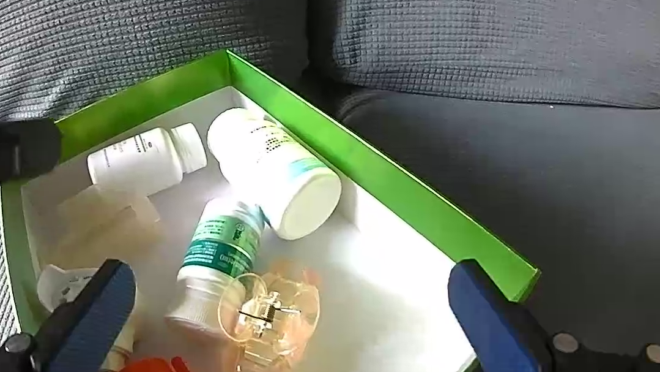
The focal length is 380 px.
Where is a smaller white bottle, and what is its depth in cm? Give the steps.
Location: (148, 162)
Opposite edges: (136, 134), (158, 191)
Span in pixels = sqrt((158 - 136)^2 + (191 - 134)^2) = 61 px
True span: about 4.1 cm
Distance = focal length * true span / span in pixels = 380 * 4.1 / 61 = 25.5 cm
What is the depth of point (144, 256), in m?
0.214
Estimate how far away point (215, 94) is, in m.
0.290
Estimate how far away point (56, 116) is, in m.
0.291
